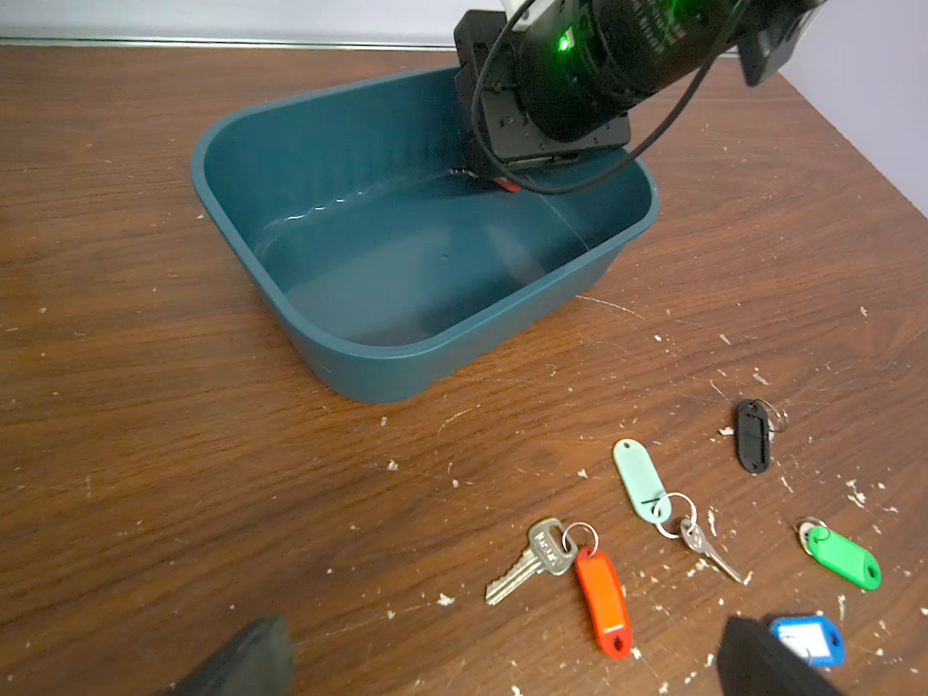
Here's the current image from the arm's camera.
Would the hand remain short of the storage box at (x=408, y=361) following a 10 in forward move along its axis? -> no
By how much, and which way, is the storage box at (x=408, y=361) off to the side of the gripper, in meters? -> 0.038 m to the left or so.
